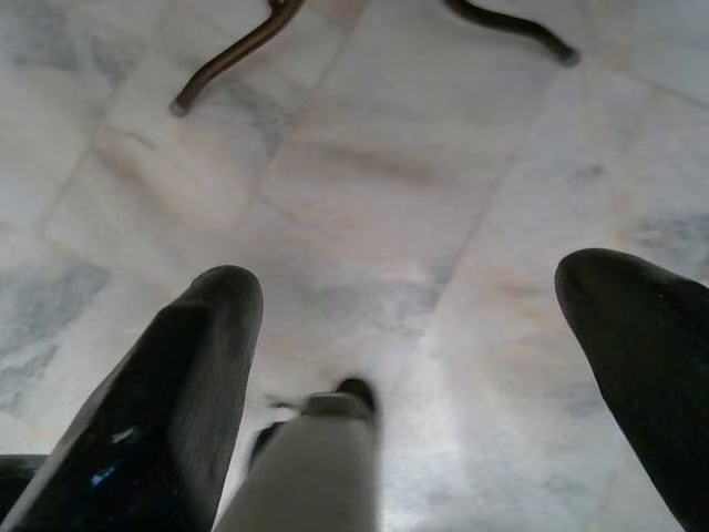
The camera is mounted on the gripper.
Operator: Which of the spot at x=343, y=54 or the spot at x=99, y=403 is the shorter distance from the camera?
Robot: The spot at x=99, y=403
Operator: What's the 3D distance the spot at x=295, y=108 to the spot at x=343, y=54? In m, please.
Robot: 0.117 meters
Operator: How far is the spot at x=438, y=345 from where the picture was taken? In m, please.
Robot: 0.632 meters
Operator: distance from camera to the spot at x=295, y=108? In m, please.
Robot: 0.687 meters
